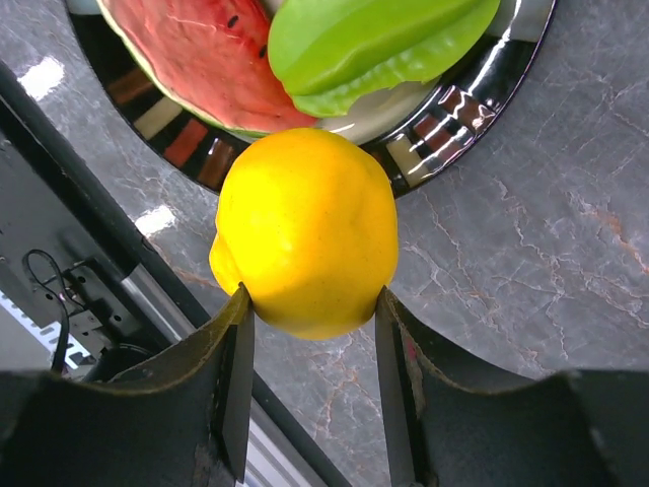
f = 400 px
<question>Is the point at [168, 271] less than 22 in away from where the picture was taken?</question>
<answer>yes</answer>
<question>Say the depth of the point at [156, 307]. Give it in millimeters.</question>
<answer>Close to 316 mm.</answer>
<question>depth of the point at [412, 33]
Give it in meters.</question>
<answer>The depth is 0.151 m.</answer>
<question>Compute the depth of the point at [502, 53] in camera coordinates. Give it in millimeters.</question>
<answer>Depth: 175 mm.</answer>
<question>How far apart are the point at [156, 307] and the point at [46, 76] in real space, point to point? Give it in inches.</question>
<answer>About 6.9 in, straight-line.</answer>
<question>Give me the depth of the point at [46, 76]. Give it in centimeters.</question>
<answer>It's about 23.5 cm away.</answer>
